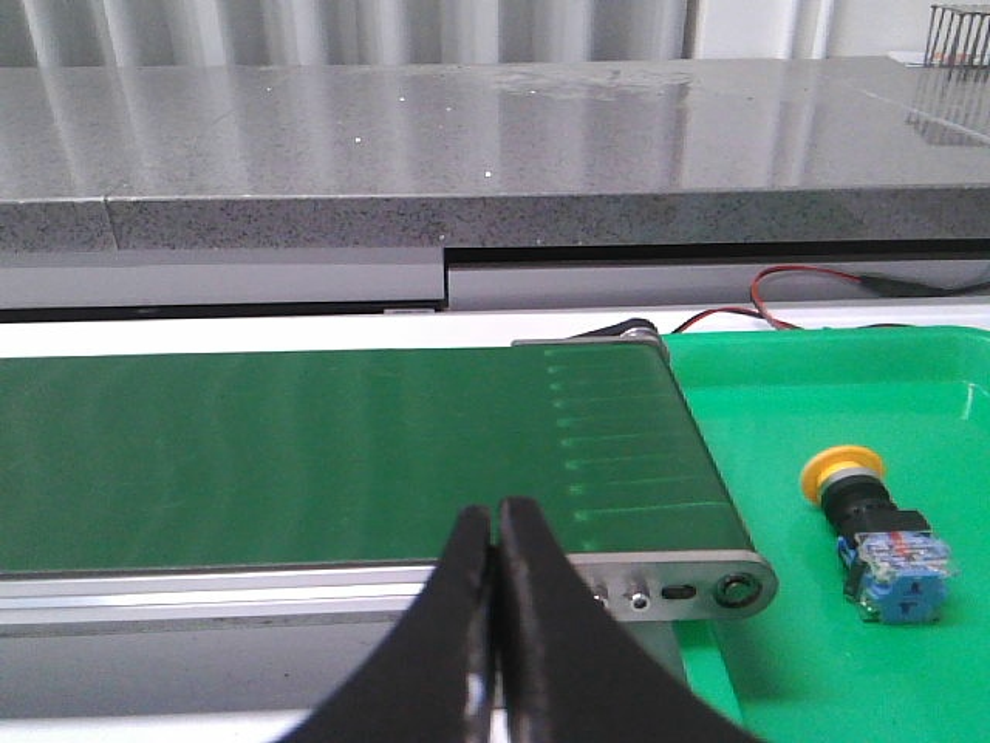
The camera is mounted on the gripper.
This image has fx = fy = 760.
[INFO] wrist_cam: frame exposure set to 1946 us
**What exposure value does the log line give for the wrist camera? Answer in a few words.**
1946 us

**How far forward is the spot at <928, 387>, measured from the fingertips along where the gripper points? Round it. Write numbers in words.**
thirteen inches

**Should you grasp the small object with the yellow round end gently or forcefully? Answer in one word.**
Gently

**How far is the spot at <928, 387> laterally from where the fingertips are? Round it. Write numbers in words.**
right ten inches

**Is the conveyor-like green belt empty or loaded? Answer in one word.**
Empty

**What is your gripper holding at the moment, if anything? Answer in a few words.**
Nothing

